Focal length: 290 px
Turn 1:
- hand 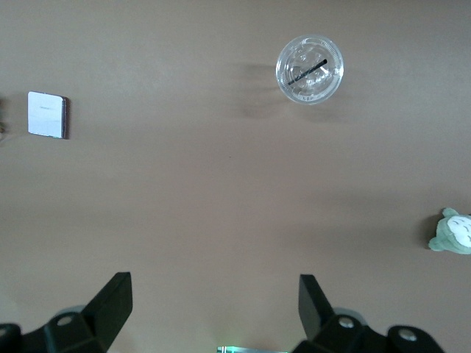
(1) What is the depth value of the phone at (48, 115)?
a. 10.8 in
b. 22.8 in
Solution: b
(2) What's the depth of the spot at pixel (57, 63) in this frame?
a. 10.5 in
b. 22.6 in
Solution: b
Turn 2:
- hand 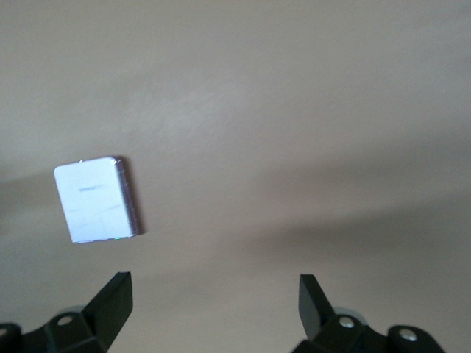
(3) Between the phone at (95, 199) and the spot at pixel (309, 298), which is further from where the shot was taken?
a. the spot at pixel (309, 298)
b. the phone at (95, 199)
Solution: b
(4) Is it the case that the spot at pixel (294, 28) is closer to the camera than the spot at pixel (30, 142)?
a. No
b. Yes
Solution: b
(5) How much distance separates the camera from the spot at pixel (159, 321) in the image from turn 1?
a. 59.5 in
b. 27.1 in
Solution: b
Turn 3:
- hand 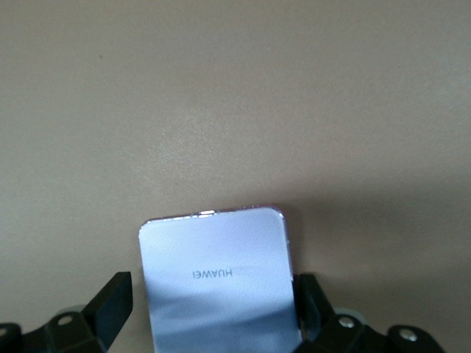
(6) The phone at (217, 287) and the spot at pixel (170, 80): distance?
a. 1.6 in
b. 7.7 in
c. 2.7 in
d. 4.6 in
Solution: d
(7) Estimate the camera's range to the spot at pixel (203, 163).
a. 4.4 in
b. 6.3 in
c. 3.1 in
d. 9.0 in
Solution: b
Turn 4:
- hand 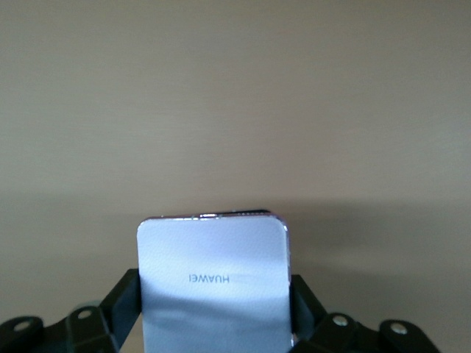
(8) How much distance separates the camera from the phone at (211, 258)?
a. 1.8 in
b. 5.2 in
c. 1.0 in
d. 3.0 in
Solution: b
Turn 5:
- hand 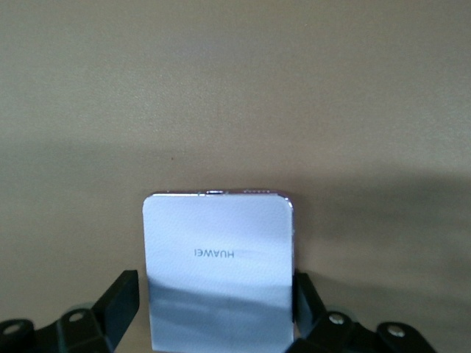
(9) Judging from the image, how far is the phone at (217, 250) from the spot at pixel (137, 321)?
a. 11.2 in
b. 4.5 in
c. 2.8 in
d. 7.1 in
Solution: c
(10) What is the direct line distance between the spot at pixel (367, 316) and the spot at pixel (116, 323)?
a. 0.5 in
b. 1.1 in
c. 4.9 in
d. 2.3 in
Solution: c
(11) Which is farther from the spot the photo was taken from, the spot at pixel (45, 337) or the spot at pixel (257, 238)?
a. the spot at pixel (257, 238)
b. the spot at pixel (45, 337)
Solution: a
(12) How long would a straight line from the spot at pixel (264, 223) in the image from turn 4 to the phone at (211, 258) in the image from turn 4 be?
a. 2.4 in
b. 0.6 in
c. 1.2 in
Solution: c
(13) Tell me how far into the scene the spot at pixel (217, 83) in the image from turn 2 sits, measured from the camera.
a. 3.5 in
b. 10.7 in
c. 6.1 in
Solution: b
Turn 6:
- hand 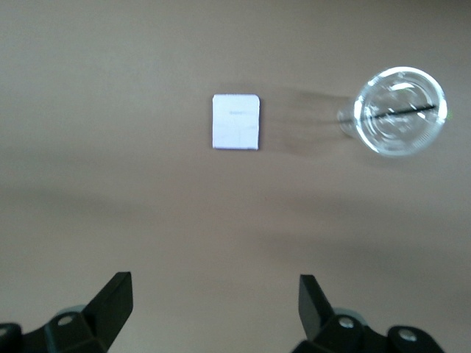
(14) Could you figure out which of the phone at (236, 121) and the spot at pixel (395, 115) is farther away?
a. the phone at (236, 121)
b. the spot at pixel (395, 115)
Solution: a
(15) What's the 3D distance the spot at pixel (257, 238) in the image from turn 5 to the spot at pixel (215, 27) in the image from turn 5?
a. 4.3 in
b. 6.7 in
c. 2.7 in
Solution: a
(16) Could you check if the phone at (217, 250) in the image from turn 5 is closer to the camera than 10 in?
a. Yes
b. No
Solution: a
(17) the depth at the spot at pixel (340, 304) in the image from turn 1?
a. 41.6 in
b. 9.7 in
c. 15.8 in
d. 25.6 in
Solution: d
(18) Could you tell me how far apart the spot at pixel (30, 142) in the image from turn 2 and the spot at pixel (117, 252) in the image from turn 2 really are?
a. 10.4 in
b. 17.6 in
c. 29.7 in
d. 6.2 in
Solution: d
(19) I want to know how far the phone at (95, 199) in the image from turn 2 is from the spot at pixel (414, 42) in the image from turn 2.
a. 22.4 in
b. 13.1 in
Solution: b
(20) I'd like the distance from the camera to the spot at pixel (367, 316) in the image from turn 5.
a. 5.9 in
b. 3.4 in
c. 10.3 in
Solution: a
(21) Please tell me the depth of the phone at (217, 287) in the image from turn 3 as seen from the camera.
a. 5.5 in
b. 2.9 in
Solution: a
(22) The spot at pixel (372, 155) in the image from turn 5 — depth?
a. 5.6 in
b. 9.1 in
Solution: a
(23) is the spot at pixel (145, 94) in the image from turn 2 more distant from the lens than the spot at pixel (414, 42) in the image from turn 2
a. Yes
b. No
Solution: a
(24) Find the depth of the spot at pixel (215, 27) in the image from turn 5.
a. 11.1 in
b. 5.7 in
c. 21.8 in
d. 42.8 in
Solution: b
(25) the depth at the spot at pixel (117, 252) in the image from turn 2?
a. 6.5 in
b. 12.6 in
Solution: b
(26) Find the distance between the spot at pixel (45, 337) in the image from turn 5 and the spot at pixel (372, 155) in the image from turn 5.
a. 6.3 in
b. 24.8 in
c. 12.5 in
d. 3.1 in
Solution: a
